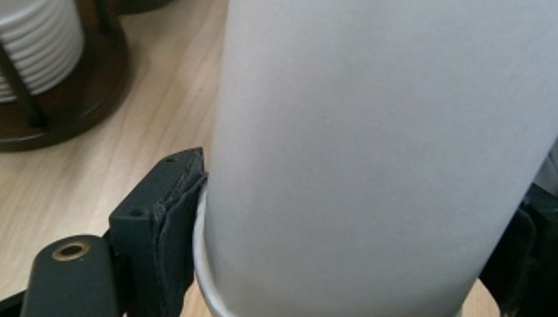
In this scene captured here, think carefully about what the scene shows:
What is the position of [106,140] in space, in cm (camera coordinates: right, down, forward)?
(-8.9, -0.9, 19.2)

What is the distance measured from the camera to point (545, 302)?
0.061m

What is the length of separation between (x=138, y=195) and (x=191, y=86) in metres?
0.158

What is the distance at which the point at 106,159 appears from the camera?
188 mm

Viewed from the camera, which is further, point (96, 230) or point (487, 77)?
point (96, 230)

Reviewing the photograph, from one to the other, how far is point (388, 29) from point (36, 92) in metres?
0.190

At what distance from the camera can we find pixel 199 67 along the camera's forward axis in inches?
8.92

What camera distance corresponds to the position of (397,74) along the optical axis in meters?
0.041

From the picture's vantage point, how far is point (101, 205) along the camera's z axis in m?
0.178

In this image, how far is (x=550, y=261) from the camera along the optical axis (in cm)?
5.9

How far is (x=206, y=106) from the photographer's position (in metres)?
0.216

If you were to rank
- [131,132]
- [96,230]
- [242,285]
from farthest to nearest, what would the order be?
[131,132] > [96,230] > [242,285]

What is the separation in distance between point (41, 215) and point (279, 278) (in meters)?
0.157

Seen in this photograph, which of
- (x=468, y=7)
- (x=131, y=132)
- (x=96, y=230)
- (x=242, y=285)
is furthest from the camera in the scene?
(x=131, y=132)

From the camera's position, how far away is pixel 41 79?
0.577ft

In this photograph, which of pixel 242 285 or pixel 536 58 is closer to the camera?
pixel 536 58

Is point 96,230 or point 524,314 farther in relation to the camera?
point 96,230

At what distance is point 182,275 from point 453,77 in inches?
2.41

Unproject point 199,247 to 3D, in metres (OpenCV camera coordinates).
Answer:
(-0.016, 0.018, 0.073)

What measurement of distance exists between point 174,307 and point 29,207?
137 millimetres

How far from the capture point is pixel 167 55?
225 millimetres

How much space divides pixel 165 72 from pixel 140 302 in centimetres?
17.7

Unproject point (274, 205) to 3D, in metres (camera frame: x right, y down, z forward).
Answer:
(-0.001, 0.007, 0.053)
